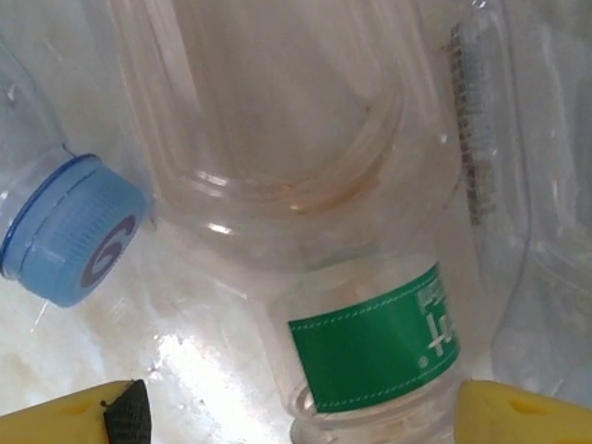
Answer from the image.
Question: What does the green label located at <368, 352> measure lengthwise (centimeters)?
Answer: 2.9 centimeters

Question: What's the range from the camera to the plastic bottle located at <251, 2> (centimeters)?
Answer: 14.0 centimeters

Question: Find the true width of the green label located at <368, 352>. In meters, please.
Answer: 0.018 meters

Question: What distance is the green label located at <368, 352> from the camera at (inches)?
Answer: 3.7 inches

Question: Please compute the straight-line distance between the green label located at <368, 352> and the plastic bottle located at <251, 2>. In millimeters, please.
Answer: 96 millimeters

